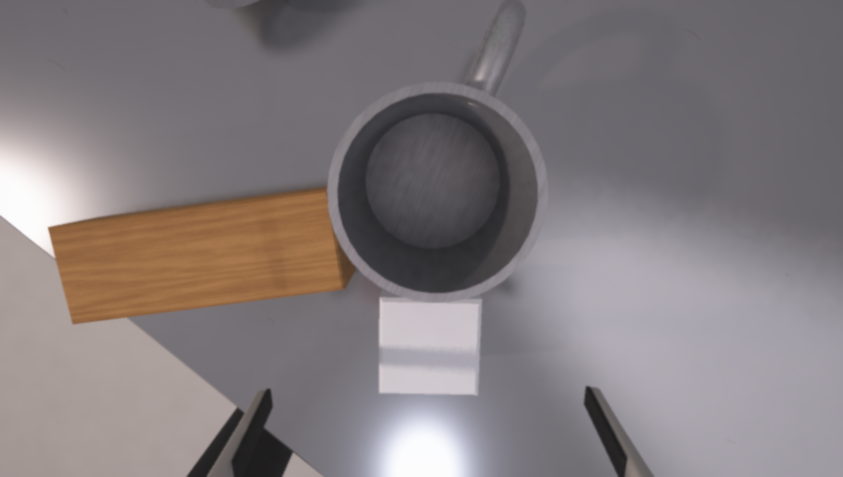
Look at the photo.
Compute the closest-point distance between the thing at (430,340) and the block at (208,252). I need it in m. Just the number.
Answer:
0.015
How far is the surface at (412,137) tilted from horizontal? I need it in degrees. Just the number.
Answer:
0
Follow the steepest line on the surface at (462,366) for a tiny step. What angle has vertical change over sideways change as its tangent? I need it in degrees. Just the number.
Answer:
0
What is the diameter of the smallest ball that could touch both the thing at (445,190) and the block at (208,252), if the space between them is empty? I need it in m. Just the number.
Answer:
0.008
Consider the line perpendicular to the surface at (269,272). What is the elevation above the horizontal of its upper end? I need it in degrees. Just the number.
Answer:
90
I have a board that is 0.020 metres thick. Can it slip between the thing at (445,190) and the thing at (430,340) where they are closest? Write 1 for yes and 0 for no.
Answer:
0
